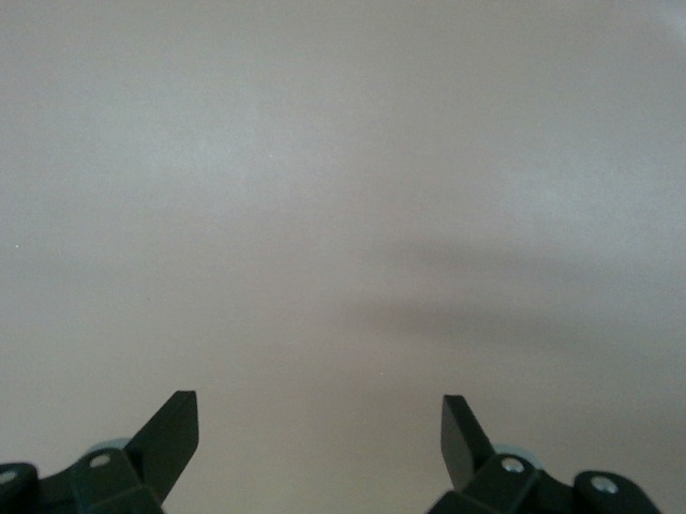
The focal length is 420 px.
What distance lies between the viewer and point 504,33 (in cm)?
54.4

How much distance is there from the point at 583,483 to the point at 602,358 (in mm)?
604

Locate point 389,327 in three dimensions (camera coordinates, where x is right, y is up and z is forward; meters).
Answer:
(0.062, -0.094, 0.597)

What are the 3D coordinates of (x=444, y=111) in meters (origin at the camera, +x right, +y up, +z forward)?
(0.132, 0.202, 0.558)

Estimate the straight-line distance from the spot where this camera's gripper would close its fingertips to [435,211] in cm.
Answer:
45.2

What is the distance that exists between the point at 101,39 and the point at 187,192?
227 millimetres

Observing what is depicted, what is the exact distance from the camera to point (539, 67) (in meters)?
0.550

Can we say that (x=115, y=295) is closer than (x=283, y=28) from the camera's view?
No

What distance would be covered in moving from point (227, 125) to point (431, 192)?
11.49 inches

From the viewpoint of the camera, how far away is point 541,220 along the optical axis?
576 millimetres

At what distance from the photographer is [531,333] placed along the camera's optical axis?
59.8 cm

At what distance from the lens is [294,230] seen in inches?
22.83

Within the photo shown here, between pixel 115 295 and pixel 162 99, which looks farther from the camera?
pixel 115 295

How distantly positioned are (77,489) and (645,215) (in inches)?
27.11

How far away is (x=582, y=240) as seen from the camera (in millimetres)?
580

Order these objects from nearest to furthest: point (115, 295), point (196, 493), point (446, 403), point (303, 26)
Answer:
point (446, 403), point (303, 26), point (115, 295), point (196, 493)

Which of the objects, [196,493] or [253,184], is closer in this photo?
[253,184]

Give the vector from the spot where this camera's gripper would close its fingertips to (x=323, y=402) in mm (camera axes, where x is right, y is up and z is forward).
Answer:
(-24, -146, 449)

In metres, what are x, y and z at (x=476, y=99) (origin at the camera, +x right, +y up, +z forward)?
(0.175, 0.219, 0.556)

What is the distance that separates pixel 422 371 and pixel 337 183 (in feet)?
0.973

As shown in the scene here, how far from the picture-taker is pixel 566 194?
57.2cm

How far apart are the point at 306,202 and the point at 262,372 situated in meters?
0.254

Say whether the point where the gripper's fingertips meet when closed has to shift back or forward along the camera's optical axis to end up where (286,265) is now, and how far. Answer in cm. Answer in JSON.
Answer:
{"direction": "forward", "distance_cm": 42.2}

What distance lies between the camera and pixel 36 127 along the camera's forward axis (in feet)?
1.845

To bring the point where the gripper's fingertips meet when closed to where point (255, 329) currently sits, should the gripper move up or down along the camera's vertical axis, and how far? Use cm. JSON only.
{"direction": "down", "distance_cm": 3.5}

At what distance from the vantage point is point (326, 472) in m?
0.628

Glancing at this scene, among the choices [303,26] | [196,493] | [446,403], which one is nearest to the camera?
[446,403]
